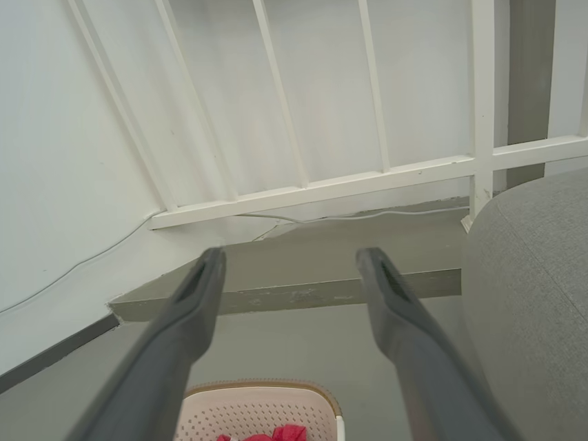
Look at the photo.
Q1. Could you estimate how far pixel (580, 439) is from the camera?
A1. 23.9 cm from the camera.

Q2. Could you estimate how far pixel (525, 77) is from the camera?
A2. 81.4 cm from the camera.

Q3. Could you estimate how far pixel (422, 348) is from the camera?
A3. 7.3 cm from the camera.

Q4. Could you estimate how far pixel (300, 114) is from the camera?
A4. 87.2 cm from the camera.

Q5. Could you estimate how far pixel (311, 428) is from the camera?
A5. 49.4 cm from the camera.

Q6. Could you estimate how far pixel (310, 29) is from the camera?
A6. 77.8 cm from the camera.

